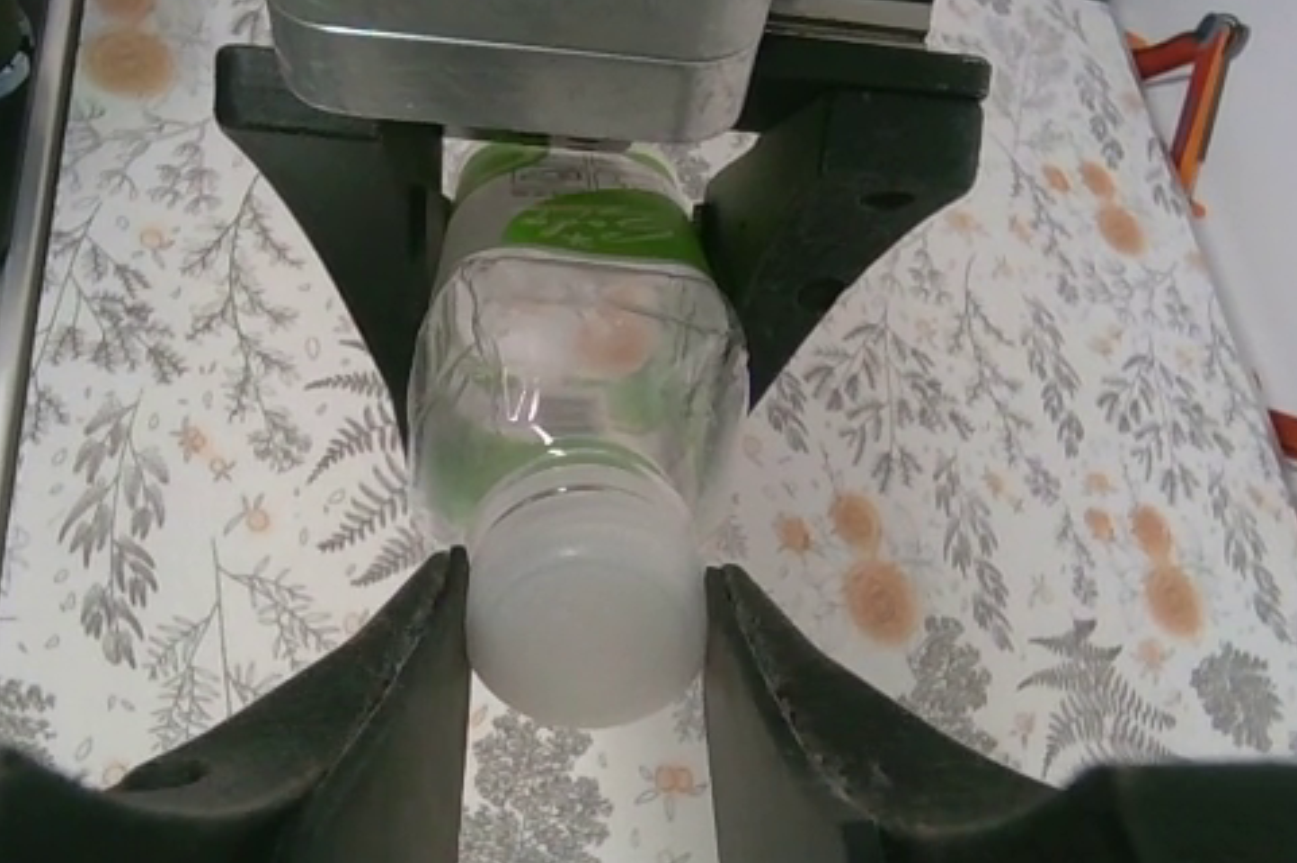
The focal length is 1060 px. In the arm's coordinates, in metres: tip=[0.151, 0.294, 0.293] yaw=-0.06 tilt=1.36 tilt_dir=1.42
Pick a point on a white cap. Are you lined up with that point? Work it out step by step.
White cap: pixel (583, 616)
Spot straight below the gripper: (591, 585)
Gap right in the picture ≈ -0.005 m
Gap up in the picture ≈ -0.007 m
Picture right, in the arm's axes = (cos(yaw), sin(yaw)) = (cos(-0.06), sin(-0.06)) = (0.998, -0.060)
Picture up, in the arm's axes = (-sin(yaw), cos(yaw)) = (0.060, 0.998)
Move = gap right × picture right + gap up × picture up = -0.005 × (0.998, -0.060) + (-0.007) × (0.060, 0.998) = (-0.005, -0.007) m
Target = tip + move = (0.151, 0.294) + (-0.005, -0.007) = (0.146, 0.287) m
Length of the move = √((-0.005)² + (-0.007)²) = 0.009 m
Lined up (within 0.02 m)? 0.009 < 0.02, so yes
